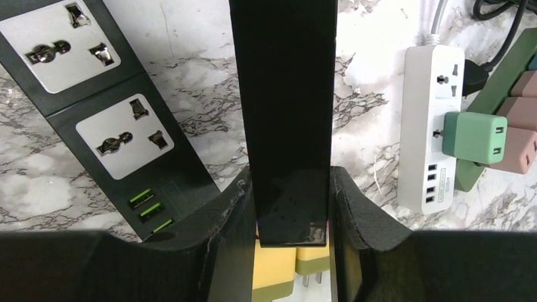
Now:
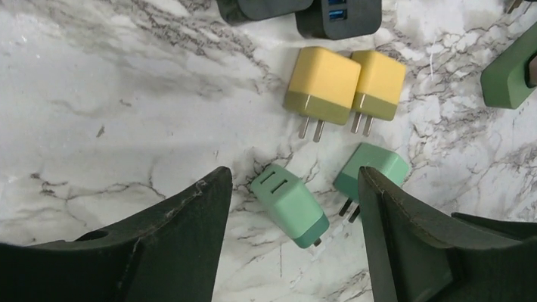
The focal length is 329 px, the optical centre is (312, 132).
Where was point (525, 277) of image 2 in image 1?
on the gripper
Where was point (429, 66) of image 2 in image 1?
[375, 183]
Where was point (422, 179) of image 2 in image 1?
hidden
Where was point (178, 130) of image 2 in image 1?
out of view
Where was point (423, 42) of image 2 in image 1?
[363, 166]
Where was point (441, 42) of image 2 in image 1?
[382, 157]
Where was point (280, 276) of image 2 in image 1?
out of view
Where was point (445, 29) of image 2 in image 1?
[384, 144]
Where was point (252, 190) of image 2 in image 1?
out of view
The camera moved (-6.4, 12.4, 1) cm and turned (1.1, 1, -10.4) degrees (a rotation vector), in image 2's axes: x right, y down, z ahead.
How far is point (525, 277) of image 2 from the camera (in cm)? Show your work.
Same point in image 1: it moves with the camera, so can't triangulate
Depth ≈ 4.3 cm
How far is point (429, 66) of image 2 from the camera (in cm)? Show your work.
Same point in image 1: (375, 183)
Lens distortion: small
With the camera's turn undone = (375, 183) rotated by (-1.1, -1, 10.4) degrees = (359, 199)
Shift in y = 199 − 66 = 133 px
Pixels from centre = 199 − 132 = 67 px
Depth = (focal length × move down − pixels from centre × move ahead) ÷ shift = (329 × 12.4 − 67 × 1) ÷ 133 = (4079.6 − 67) ÷ 133 = 4012.6 ÷ 133 = 30.2 cm
